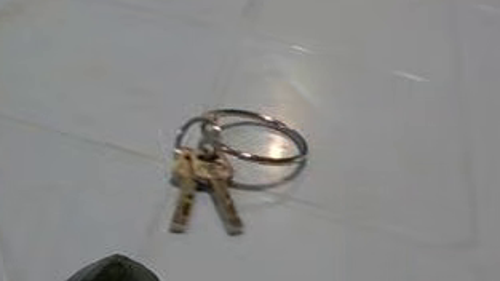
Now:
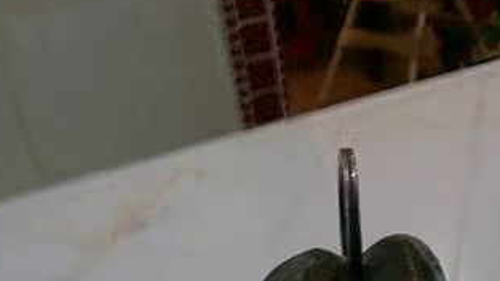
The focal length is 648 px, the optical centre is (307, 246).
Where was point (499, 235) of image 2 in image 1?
[492, 49]
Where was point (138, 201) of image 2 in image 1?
out of view
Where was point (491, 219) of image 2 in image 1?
[479, 33]
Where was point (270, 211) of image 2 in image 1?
out of view
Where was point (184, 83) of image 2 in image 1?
out of view
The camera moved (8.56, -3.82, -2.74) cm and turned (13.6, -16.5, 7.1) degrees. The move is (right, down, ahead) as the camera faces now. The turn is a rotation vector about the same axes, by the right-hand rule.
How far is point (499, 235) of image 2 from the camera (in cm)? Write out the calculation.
In image 1: (492, 49)
Lens distortion: small
Corrected for the turn = (492, 49) rotated by (-13.6, 16.5, -7.1) degrees = (683, 160)
Parallax in x = 683 - 499 = 184 px
Pixels from centre = 683 - 307 = 376 px
Depth = (focal length · move right - pixels from centre · move ahead) / parallax = (648 · 8.56 - 376 · (-2.74)) / 184 = (5546.88 - (-1030.24)) / 184 = 6577.12 / 184 = 35.7 cm
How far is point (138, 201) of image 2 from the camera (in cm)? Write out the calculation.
In image 1: out of view, so can't triangulate
Estimated depth ≈ 48.5 cm
